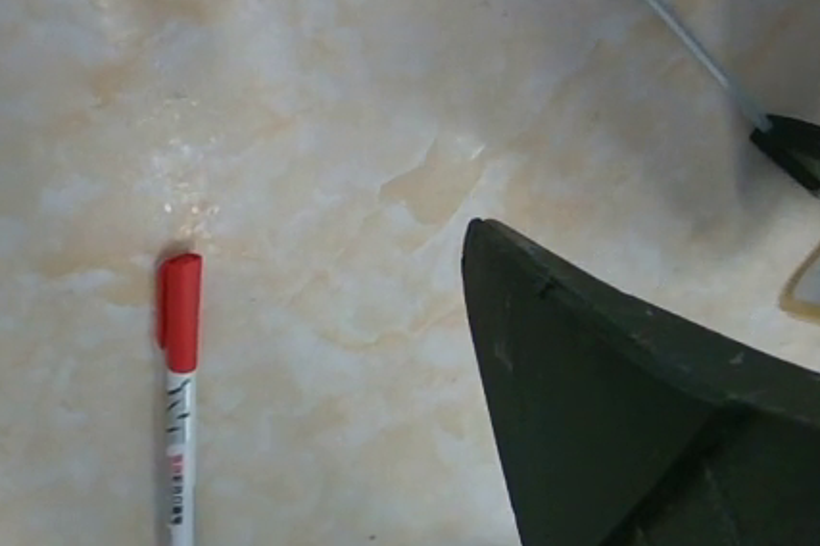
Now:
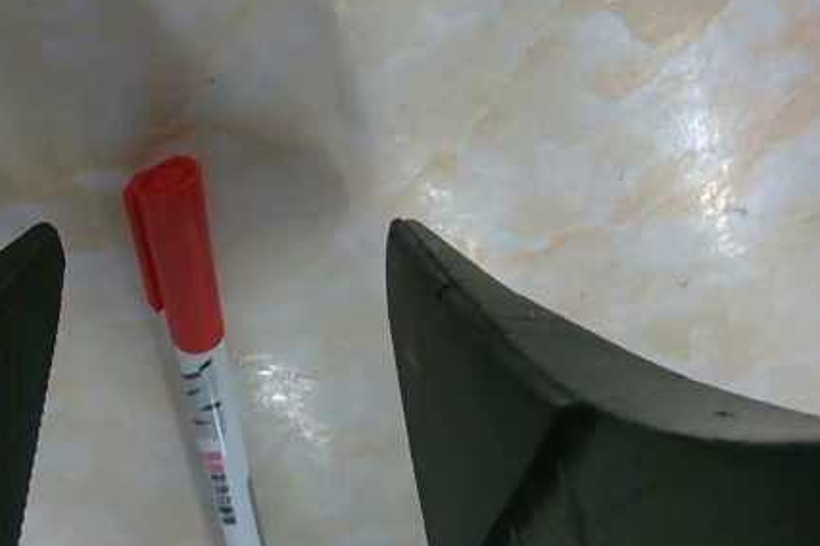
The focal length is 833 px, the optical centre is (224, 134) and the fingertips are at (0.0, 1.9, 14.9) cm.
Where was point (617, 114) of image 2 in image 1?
[409, 261]
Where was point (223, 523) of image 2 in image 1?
[171, 523]
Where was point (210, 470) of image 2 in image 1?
[172, 471]
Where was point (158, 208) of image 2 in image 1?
[178, 276]
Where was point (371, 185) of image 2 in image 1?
[283, 285]
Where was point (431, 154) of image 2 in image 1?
[315, 271]
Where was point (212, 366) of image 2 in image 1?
[188, 385]
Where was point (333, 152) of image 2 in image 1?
[266, 263]
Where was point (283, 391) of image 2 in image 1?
[218, 426]
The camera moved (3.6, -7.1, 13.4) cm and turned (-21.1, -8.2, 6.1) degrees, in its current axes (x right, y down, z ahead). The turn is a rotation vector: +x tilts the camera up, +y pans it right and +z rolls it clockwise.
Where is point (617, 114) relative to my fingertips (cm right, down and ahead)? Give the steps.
Same point in image 1: (409, 261)
Lens distortion: small
Without the rotation = (409, 261) rotated by (21.1, 8.2, -6.1) degrees = (541, -80)
Disparity in y = -80 - 114 = -194 px
Pixels from centre = -80 - 134 = -214 px
Depth = (focal length * move down - pixels from centre * move ahead) / disparity = (833 * (-7.1) - (-214) * 13.4) / (-194) = (-5914.3 - (-2867.6)) / (-194) = -3046.7 / (-194) = 15.7 cm
Right of the camera = (x - centre x) * depth / focal length = (617 - 224) * 15.7 / 833 = 7.4 cm
Down from the camera = (y - centre y) * depth / focal length = (114 - 134) * 15.7 / 833 = -0.4 cm
From the fingertips = (right, down, depth) - fingertips = (7.4, -0.4, 15.7) - (0.0, 1.9, 14.9) = (7.4, -2.3, 0.8) cm
Between the fingers? no
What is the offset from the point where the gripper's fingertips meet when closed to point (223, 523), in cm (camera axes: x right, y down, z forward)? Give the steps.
Same point in image 1: (171, 523)
Lens distortion: small
Without the rotation = (171, 523) rotated by (21.1, 8.2, -6.1) degrees = (313, 189)
Disparity in y = 189 - 523 = -334 px
Pixels from centre = 189 - 134 = 55 px
Depth = (focal length * move down - pixels from centre * move ahead) / disparity = (833 * (-7.1) - 55 * 13.4) / (-334) = (-5914.3 - 737) / (-334) = -6651.3 / (-334) = 19.9 cm
Right of the camera = (x - centre x) * depth / focal length = (223 - 224) * 19.9 / 833 = 0.0 cm
Down from the camera = (y - centre y) * depth / focal length = (523 - 134) * 19.9 / 833 = 9.3 cm
From the fingertips = (right, down, depth) - fingertips = (0.0, 9.3, 19.9) - (0.0, 1.9, 14.9) = (0.0, 7.4, 5.0) cm
Between the fingers? no
